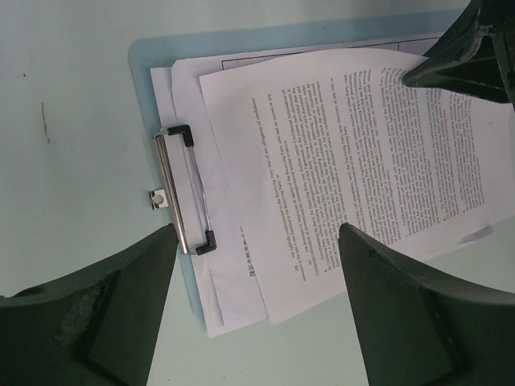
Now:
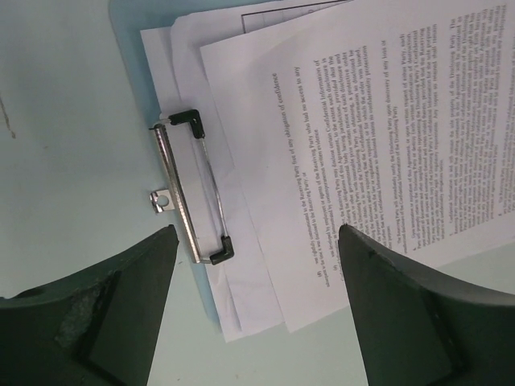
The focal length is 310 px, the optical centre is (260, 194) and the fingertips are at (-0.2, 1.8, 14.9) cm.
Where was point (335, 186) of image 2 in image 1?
[304, 188]
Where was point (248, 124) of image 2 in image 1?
[231, 135]
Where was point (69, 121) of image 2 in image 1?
[90, 132]
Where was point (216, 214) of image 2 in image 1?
[202, 210]
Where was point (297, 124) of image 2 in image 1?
[270, 136]
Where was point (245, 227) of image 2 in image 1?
[226, 223]
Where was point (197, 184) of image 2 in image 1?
[187, 185]
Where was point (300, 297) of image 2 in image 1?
[280, 290]
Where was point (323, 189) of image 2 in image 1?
[294, 190]
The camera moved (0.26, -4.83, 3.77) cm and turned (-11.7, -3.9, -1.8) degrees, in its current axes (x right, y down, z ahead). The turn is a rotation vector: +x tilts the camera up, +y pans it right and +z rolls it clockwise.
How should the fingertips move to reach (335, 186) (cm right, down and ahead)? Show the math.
Match in image 1: (304, 188)
Lens distortion: small
With the camera's turn undone = (304, 188) rotated by (11.7, 3.9, 1.8) degrees = (328, 125)
Parallax in y = 125 - 186 = -61 px
Pixels from centre = 125 - 194 = -69 px
Depth = (focal length * move down - pixels from centre * move ahead) / parallax = (310 * (-4.83) - (-69) * 3.77) / (-61) = (-1497.3 - (-260.13)) / (-61) = -1237.17 / (-61) = 20.3 cm
Right of the camera = (x - centre x) * depth / focal length = (335 - 260) * 20.3 / 310 = 4.9 cm
Down from the camera = (y - centre y) * depth / focal length = (186 - 194) * 20.3 / 310 = -0.5 cm
From the fingertips = (right, down, depth) - fingertips = (4.9, -0.5, 20.3) - (-0.2, 1.8, 14.9) = (5.1, -2.3, 5.4) cm
Between the fingers? no
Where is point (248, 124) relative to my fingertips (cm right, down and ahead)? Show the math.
Match in image 1: (231, 135)
Lens distortion: small
With the camera's turn undone = (231, 135) rotated by (11.7, 3.9, 1.8) degrees = (254, 66)
Parallax in y = 66 - 124 = -58 px
Pixels from centre = 66 - 194 = -128 px
Depth = (focal length * move down - pixels from centre * move ahead) / parallax = (310 * (-4.83) - (-128) * 3.77) / (-58) = (-1497.3 - (-482.56)) / (-58) = -1014.74 / (-58) = 17.5 cm
Right of the camera = (x - centre x) * depth / focal length = (248 - 260) * 17.5 / 310 = -0.7 cm
Down from the camera = (y - centre y) * depth / focal length = (124 - 194) * 17.5 / 310 = -4.0 cm
From the fingertips = (right, down, depth) - fingertips = (-0.7, -4.0, 17.5) - (-0.2, 1.8, 14.9) = (-0.5, -5.8, 2.6) cm
Between the fingers? no
